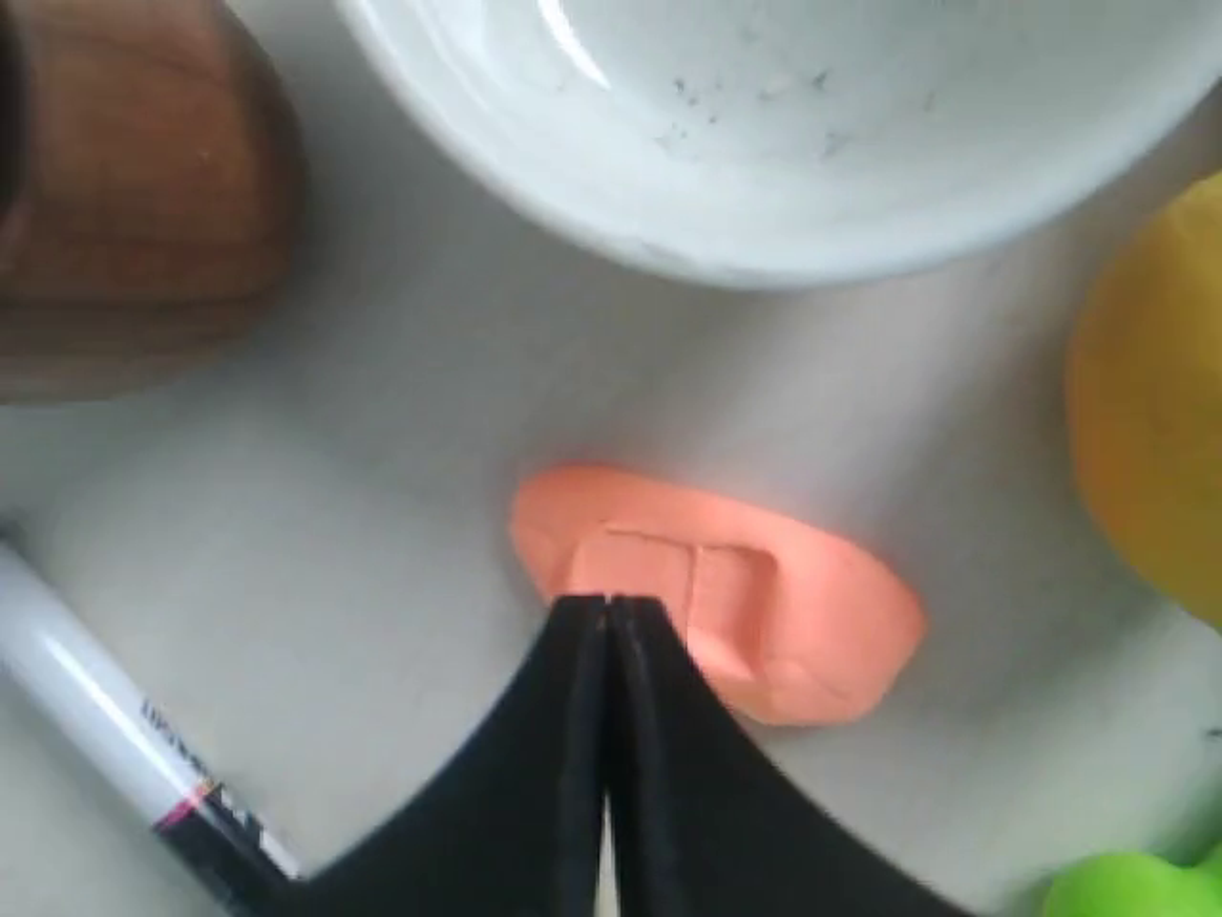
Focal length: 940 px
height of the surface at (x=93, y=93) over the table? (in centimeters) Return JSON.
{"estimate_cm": 7.2}

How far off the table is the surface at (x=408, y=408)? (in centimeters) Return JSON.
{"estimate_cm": 0.0}

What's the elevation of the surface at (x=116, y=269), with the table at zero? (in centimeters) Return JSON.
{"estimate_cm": 6.4}

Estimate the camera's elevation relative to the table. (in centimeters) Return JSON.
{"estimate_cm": 17.7}

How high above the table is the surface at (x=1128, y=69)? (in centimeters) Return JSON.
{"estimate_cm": 4.7}

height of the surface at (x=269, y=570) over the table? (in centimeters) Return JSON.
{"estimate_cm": 0.0}

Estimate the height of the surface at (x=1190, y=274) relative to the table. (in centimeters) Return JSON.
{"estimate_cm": 4.0}

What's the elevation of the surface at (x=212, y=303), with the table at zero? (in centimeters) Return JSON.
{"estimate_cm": 4.3}

